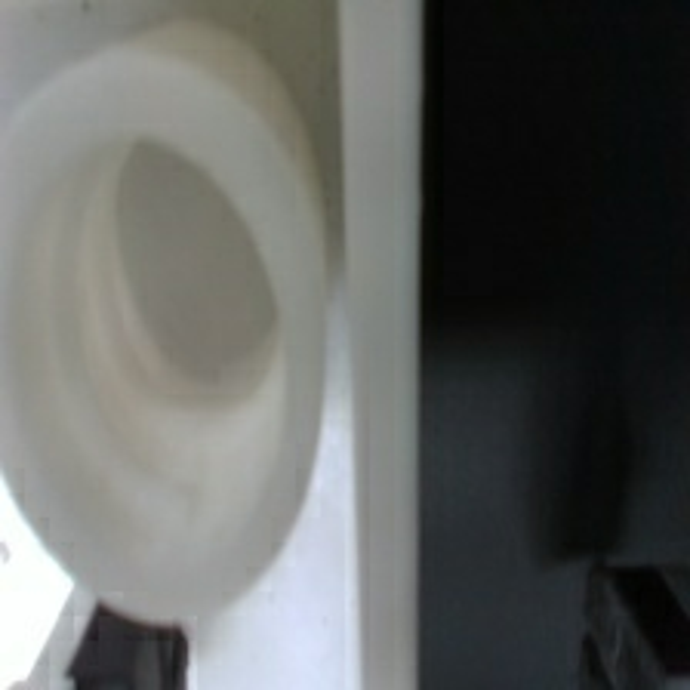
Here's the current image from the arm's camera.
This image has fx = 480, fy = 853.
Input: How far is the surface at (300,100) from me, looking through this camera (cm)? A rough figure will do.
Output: The camera is separated from the surface at (300,100) by 7 centimeters.
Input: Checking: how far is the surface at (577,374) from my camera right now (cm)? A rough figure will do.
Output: Measured from the camera, the surface at (577,374) is 8 centimeters away.
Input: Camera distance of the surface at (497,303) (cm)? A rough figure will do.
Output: The camera sees the surface at (497,303) at a depth of 8 centimeters.
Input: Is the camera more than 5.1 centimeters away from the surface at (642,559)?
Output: Yes.
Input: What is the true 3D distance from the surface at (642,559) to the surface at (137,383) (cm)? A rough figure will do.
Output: A straight line from the surface at (642,559) to the surface at (137,383) would be 9 centimeters long.
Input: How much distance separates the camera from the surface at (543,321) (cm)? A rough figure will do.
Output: The z-distance from the camera to the surface at (543,321) is 8 centimeters.
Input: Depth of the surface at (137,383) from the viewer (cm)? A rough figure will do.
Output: The surface at (137,383) has a depth from the camera of 8 centimeters.
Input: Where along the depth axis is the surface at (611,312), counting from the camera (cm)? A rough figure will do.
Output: In this image, the depth of the surface at (611,312) is roughly 8 centimeters.
